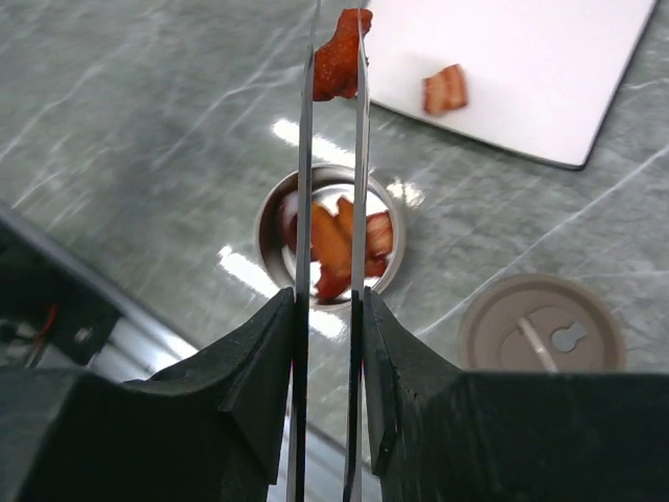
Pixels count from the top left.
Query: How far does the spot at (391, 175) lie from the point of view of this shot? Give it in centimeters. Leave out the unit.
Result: 35.3
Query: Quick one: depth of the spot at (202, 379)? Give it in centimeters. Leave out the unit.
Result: 7.2
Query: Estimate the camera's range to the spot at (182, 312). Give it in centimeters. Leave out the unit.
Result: 38.8
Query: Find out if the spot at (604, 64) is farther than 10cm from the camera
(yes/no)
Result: yes
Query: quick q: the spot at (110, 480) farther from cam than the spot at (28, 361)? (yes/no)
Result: no
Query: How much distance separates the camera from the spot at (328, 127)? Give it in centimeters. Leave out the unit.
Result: 36.8
